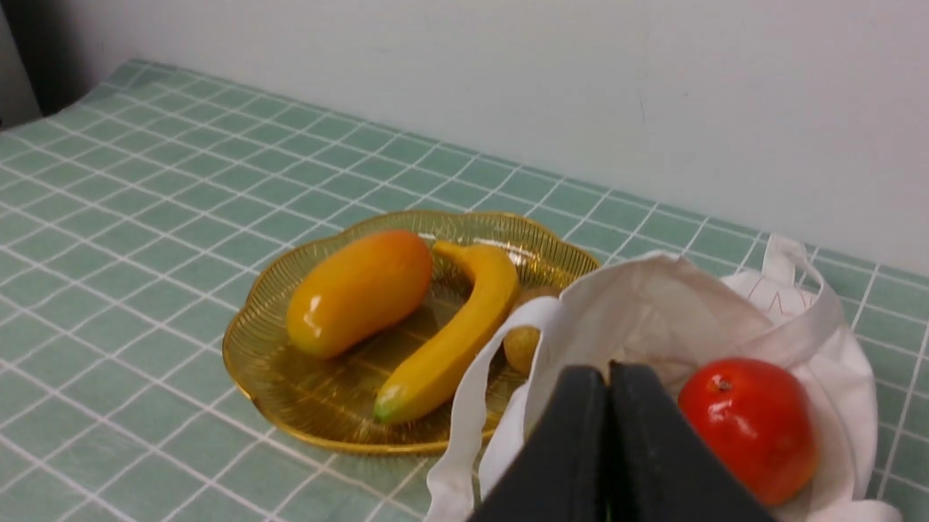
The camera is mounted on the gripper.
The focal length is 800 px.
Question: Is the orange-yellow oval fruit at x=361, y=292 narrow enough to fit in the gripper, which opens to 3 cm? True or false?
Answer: false

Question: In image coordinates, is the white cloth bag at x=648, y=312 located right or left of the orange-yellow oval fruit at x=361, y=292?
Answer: right

